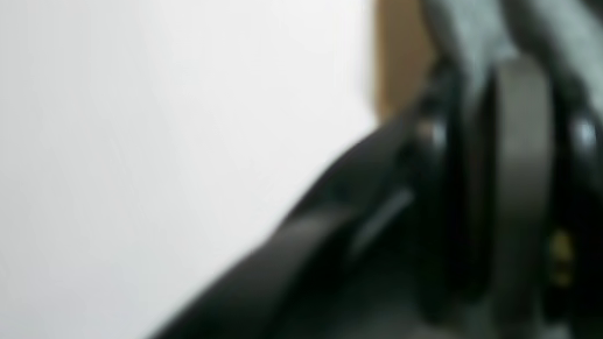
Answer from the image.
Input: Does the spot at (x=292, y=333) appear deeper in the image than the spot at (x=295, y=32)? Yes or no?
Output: No.
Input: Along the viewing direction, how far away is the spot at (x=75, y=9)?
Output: 12.9cm.
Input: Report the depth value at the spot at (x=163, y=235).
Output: 12.4cm.
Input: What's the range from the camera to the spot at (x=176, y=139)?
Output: 12.4cm.
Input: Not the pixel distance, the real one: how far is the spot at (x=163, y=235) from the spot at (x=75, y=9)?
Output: 4.4cm.
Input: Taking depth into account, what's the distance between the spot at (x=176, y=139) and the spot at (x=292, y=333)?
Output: 6.3cm.
